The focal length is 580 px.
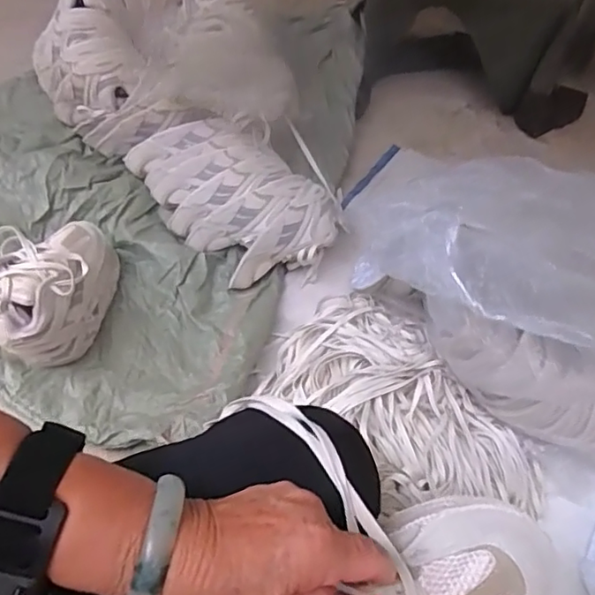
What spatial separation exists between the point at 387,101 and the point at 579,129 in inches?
17.11

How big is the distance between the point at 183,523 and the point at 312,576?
0.201ft

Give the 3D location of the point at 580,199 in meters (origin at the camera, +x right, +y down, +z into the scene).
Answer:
(0.367, -0.127, 0.752)

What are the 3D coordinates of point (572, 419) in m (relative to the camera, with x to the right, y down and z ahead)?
(0.347, 0.154, 0.730)

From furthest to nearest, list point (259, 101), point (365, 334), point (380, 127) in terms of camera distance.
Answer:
1. point (380, 127)
2. point (259, 101)
3. point (365, 334)

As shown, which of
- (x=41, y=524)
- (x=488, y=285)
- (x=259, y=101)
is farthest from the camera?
(x=259, y=101)

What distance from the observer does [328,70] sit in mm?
1123

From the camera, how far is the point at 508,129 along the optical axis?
1.202 meters

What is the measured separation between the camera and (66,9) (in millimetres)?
1004

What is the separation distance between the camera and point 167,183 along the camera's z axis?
3.126ft

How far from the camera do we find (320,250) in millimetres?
931

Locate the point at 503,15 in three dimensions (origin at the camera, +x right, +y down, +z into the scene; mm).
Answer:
(389, -532, 1092)

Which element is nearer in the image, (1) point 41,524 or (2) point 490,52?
(1) point 41,524

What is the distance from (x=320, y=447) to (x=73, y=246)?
22.89 inches

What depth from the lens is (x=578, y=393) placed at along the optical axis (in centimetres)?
71.2

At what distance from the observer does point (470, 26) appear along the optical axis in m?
1.134

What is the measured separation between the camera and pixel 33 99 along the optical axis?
111.3cm

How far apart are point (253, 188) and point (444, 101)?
1.843 ft

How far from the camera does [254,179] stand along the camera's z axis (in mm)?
888

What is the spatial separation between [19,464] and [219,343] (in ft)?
1.960

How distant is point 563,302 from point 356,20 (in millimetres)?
730

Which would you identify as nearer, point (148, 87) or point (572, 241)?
point (572, 241)

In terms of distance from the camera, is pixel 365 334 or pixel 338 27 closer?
pixel 365 334
